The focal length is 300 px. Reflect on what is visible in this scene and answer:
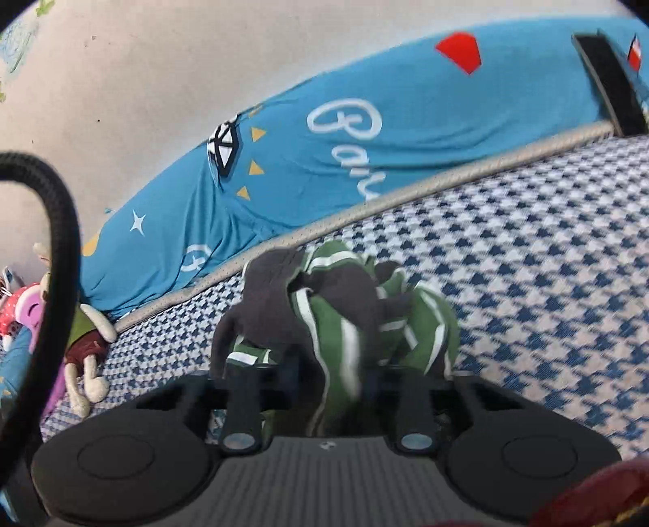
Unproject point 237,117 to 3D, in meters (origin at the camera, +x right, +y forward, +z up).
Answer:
(-0.124, 0.363, 0.226)

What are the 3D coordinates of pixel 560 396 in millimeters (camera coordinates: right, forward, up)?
(145, 136, -71)

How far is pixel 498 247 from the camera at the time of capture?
22.9 cm

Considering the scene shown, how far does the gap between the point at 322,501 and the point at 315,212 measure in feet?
1.185

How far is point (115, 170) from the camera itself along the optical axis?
1.527ft

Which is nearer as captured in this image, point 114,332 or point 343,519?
point 343,519

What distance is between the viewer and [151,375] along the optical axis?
1.154ft

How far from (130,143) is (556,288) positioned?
0.647 metres

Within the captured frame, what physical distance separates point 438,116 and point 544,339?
0.892 ft

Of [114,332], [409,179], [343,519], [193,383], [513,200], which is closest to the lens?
[343,519]

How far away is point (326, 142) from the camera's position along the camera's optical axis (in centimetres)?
33.8

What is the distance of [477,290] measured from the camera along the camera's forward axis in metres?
0.215

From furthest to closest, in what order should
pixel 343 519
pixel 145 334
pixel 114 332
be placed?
pixel 114 332 → pixel 145 334 → pixel 343 519

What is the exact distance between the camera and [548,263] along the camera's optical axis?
0.193 m

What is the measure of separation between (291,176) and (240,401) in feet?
1.092

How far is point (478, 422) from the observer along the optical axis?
0.059 metres

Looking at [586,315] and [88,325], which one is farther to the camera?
[88,325]

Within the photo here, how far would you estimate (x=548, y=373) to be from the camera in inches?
5.91

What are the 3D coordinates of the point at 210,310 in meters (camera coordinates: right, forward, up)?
(-0.153, 0.378, -0.038)

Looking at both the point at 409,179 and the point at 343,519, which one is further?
the point at 409,179

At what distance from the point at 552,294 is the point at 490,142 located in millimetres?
218

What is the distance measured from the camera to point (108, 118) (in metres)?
0.390

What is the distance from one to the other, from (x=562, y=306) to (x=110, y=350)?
0.668 meters
